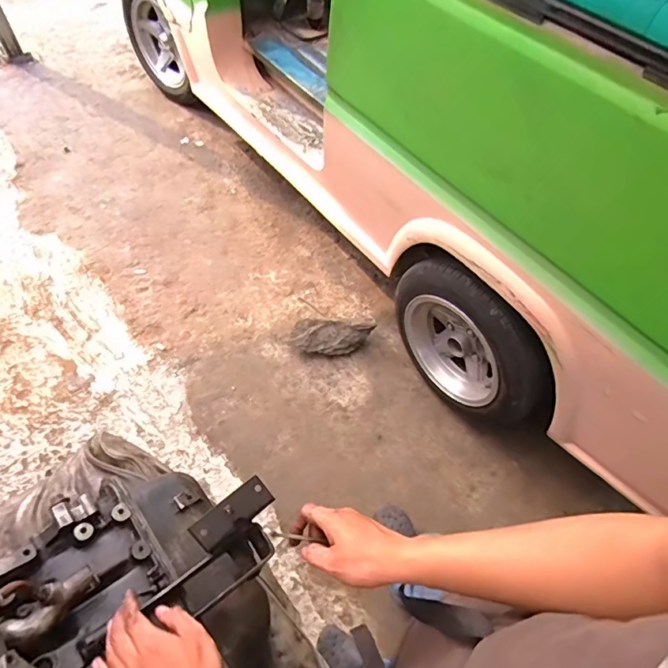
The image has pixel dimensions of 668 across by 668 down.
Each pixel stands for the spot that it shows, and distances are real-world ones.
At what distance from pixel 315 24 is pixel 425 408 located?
1.438 meters

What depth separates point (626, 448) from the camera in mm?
1024

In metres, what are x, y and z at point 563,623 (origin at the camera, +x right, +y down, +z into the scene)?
(0.170, 0.214, 0.352)

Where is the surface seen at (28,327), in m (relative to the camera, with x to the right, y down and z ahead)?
(-1.021, -0.022, 1.593)

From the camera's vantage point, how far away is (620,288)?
0.875 m

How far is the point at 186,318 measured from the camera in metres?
1.615

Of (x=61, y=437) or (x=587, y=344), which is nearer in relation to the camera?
(x=587, y=344)

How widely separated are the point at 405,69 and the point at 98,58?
199.7cm

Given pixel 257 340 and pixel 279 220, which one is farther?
pixel 279 220

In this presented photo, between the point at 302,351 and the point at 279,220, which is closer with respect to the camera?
the point at 302,351

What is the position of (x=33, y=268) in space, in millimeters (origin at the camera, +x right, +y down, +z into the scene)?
(-1068, -232, 1693)

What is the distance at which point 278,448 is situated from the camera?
142.1cm

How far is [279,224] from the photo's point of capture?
1830mm

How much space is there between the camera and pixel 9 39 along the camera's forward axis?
83.65 inches

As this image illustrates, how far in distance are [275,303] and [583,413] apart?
1.004 metres

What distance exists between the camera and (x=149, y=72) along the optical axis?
2.187 metres

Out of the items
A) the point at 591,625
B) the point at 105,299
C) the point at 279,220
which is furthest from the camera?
the point at 279,220

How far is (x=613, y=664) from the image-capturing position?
26.9 cm

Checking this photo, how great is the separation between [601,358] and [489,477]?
59.7cm

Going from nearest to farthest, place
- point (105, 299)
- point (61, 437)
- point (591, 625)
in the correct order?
point (591, 625)
point (61, 437)
point (105, 299)

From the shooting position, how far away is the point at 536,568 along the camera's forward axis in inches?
16.32

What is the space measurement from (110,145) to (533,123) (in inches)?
68.20

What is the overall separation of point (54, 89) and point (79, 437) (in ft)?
5.414
